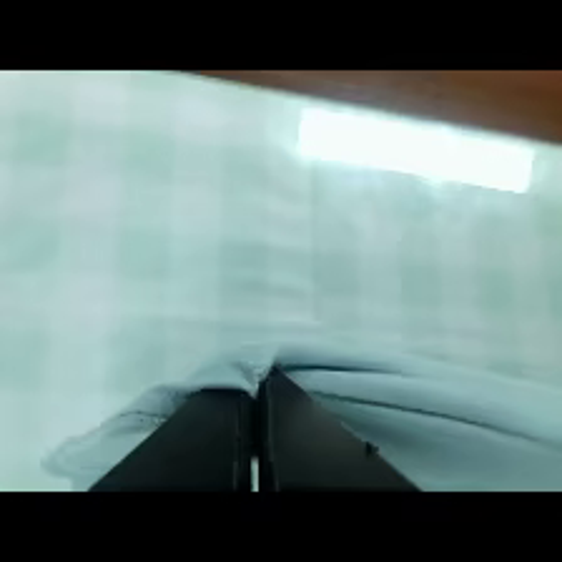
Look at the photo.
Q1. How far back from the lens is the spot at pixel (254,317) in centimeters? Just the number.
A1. 44.2

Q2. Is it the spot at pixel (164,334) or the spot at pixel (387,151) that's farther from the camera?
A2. spot at pixel (387,151)

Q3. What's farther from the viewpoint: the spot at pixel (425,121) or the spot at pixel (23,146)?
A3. spot at pixel (425,121)

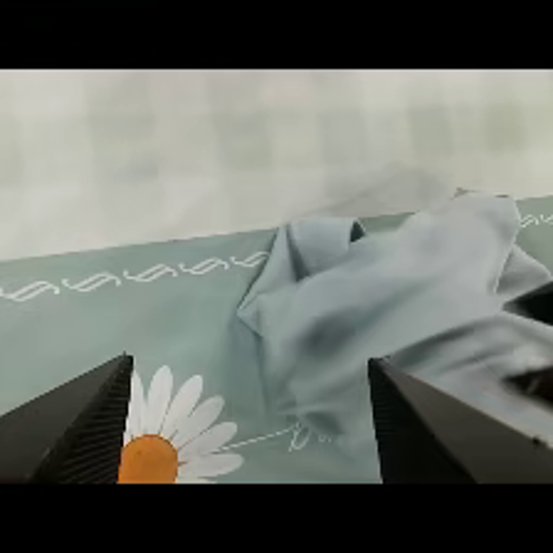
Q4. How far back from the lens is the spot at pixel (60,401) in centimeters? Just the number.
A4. 9.5

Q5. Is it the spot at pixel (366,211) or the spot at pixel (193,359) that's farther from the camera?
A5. spot at pixel (366,211)

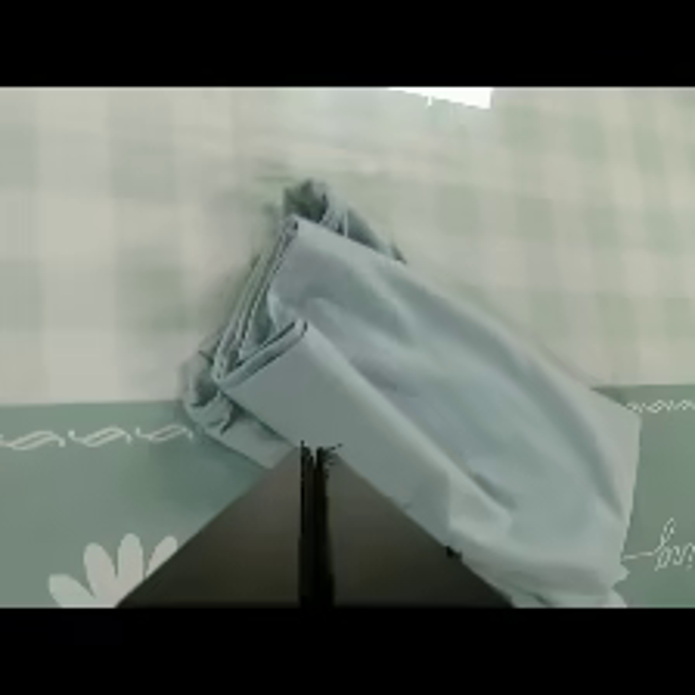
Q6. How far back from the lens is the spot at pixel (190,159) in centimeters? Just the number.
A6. 44.7

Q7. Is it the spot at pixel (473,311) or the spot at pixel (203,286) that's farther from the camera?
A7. spot at pixel (473,311)

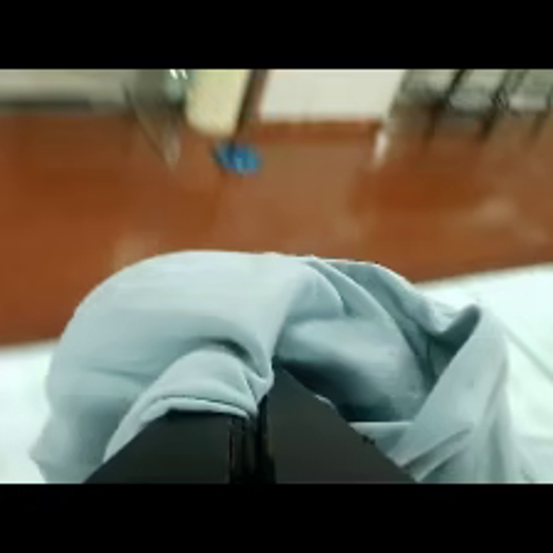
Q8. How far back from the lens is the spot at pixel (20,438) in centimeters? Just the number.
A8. 67.1

